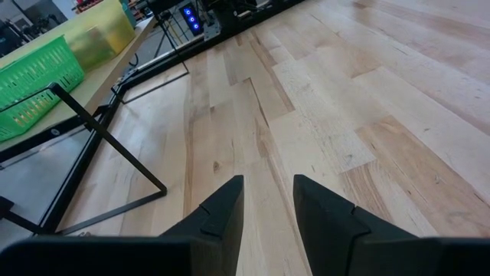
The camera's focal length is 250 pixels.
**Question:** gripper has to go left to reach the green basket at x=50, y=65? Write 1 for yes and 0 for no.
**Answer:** 1

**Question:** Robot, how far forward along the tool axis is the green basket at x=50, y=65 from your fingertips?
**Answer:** Around 18.2 centimetres.

